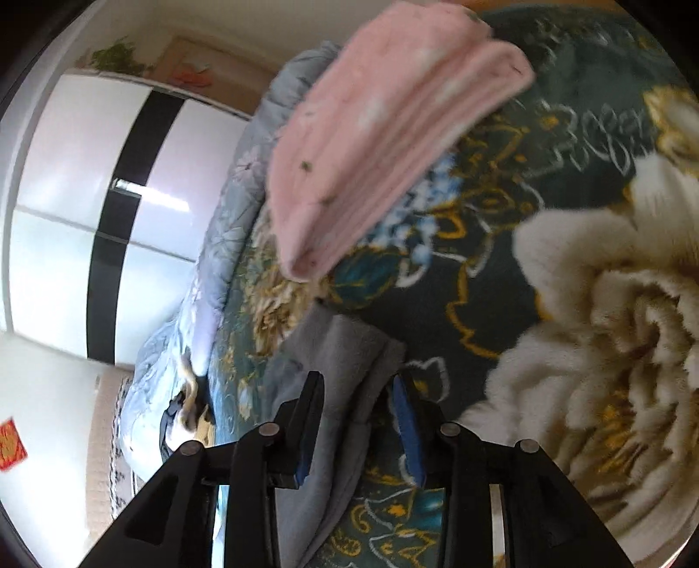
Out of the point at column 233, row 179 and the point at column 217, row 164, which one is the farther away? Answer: point at column 217, row 164
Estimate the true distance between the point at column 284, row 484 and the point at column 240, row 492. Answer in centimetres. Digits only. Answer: 1.8
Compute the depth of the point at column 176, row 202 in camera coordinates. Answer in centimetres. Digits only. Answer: 136.5
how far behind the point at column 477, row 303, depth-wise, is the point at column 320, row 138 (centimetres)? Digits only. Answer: 8.2
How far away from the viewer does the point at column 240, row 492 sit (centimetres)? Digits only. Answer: 5.0
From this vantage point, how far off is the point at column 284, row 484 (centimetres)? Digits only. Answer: 6.4
